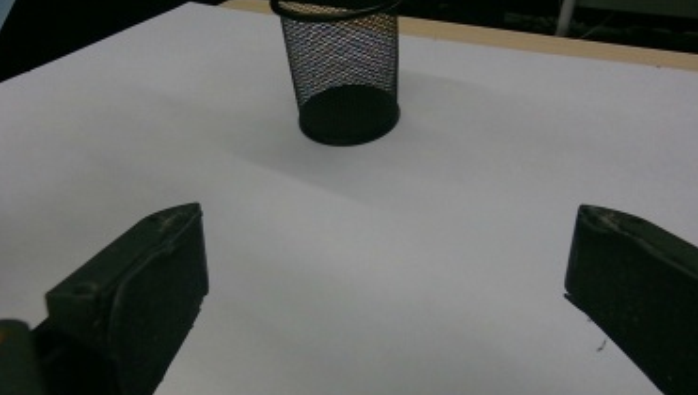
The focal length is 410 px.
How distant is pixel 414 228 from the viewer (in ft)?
0.80

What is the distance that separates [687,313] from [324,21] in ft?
0.75

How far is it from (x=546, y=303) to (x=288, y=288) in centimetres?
13.1

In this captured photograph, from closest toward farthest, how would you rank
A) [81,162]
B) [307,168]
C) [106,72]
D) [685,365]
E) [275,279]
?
[685,365] < [275,279] < [307,168] < [81,162] < [106,72]

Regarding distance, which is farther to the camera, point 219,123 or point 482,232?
point 219,123

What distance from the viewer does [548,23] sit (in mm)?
1811

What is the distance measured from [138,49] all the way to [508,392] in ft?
1.72

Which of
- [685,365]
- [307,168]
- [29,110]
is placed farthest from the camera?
[29,110]

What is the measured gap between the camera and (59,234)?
0.884 feet

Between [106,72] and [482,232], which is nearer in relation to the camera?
[482,232]

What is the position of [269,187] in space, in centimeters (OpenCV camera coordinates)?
(-5.5, -0.7, 28.4)

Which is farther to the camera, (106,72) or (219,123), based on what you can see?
(106,72)

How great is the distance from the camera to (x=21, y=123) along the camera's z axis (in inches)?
15.13

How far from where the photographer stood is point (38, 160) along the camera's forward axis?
336 millimetres

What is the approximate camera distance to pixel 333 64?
267 mm

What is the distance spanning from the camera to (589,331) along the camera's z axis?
187 mm

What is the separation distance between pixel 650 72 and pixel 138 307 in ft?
1.37

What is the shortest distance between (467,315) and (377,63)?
0.17 m

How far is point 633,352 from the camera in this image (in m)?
0.08

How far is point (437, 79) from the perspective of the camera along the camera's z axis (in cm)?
36.8

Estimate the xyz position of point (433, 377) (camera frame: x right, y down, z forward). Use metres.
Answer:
(0.037, 0.079, 0.180)

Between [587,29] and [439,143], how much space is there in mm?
1854

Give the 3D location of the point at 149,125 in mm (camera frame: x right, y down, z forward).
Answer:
(-177, -64, 361)
